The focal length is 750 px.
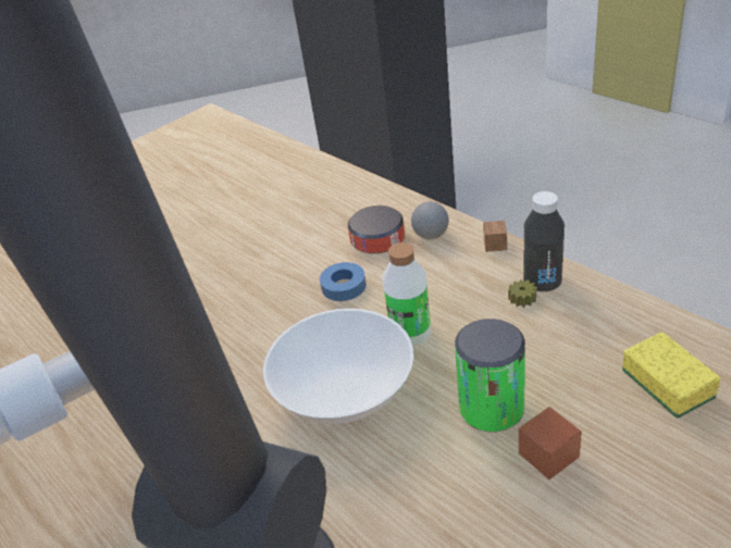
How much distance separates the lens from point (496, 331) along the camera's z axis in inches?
31.58

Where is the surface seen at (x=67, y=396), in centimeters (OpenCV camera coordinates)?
(-30.2, 12.4, 76.9)

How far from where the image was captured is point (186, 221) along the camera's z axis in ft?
4.109

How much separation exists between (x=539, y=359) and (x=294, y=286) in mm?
365

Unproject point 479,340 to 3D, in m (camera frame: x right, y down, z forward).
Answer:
(0.120, 0.070, 0.794)

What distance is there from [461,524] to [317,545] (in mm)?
147

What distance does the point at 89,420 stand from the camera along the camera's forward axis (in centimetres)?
92.7

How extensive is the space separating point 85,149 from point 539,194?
69.2 cm

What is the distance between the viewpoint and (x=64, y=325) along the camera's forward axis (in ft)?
1.386

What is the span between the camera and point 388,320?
921 mm

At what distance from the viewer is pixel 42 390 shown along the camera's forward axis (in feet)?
2.434

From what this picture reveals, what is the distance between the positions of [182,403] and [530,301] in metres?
0.607

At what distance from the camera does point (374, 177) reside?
4.219 ft

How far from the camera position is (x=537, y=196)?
0.949 metres

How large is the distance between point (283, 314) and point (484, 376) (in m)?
0.353

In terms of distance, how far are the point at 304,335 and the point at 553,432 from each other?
0.329 m

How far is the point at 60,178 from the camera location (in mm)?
356

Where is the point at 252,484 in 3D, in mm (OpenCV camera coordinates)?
(-84, 157, 564)
